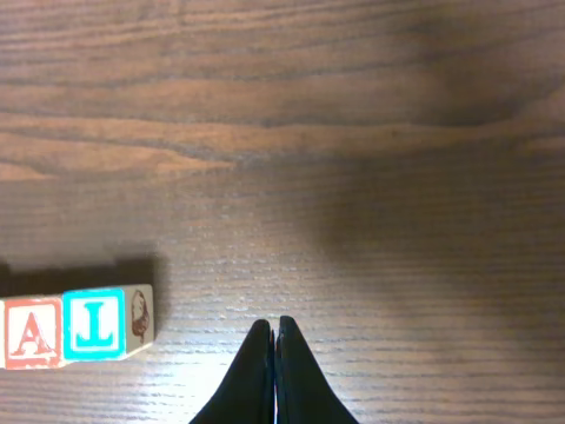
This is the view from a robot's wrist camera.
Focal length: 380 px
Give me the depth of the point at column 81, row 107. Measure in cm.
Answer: 21.1
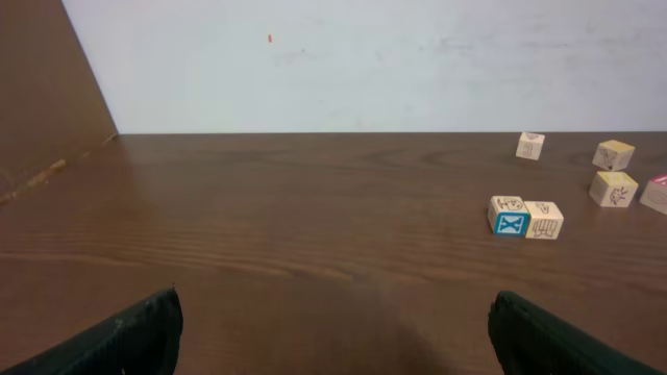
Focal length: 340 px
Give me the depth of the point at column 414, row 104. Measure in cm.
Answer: 57.3
